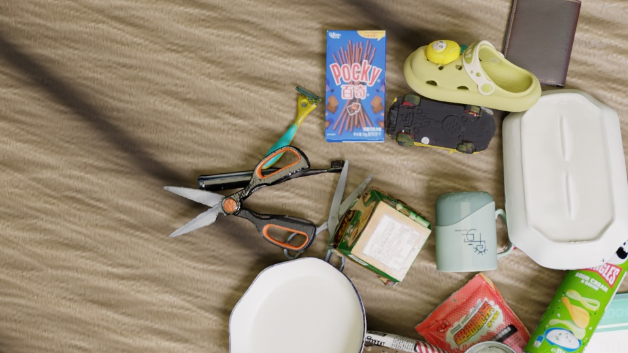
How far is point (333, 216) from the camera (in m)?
0.857
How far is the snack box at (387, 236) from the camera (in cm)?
80.9
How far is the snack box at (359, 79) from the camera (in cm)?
85.8
